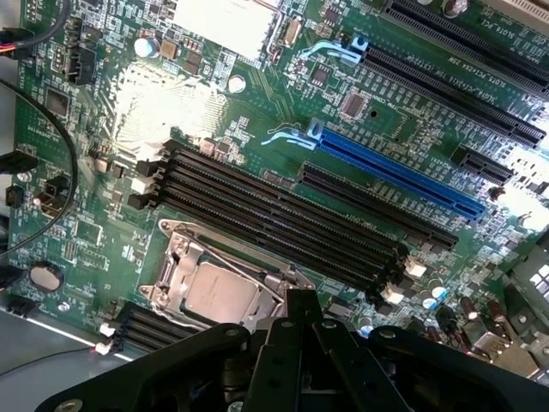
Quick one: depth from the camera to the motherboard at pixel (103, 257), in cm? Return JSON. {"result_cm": 21.7}
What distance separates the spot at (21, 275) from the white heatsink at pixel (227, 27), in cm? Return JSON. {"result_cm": 21.3}
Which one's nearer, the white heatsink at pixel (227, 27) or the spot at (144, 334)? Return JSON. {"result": "white heatsink at pixel (227, 27)"}
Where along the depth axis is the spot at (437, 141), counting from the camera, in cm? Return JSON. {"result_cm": 16.1}
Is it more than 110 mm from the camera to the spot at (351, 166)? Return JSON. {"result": true}
